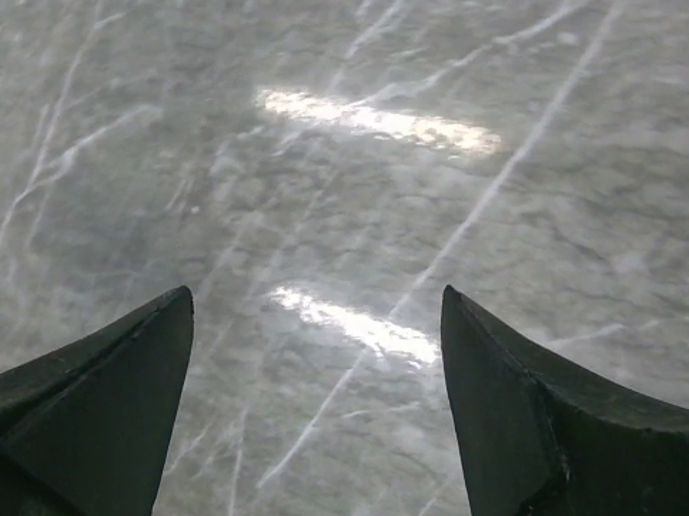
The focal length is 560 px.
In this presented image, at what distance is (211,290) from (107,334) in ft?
0.797

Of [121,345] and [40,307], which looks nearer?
[121,345]

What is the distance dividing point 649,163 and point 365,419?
0.625 feet

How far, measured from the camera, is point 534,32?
0.262 m

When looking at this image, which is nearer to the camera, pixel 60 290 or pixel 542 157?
pixel 542 157

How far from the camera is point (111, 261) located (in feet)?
1.257

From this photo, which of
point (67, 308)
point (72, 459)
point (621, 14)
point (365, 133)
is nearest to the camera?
point (72, 459)

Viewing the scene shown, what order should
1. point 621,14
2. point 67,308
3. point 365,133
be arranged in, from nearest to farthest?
1. point 621,14
2. point 365,133
3. point 67,308

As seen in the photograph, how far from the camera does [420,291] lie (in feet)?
0.963

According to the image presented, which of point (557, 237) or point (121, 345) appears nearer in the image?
point (121, 345)

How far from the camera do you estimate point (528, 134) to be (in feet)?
0.874

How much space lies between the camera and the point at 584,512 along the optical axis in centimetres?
6.5

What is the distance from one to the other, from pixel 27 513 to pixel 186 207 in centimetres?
29.6

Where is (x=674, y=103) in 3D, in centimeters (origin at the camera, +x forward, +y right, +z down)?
(24.1, 14.3, -6.7)

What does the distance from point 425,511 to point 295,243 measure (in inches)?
6.29

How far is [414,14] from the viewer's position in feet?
0.936

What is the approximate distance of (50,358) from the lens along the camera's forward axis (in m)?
0.097

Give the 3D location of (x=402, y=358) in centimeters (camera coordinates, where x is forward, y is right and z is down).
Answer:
(30.0, 3.1, 5.3)

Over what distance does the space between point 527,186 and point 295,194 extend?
12.6 centimetres

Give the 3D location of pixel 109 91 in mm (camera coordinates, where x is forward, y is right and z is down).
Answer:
(376, -162, -114)

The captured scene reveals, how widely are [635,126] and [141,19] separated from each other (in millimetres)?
304

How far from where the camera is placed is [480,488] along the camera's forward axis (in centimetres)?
11.0

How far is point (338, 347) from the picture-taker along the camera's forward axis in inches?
12.41
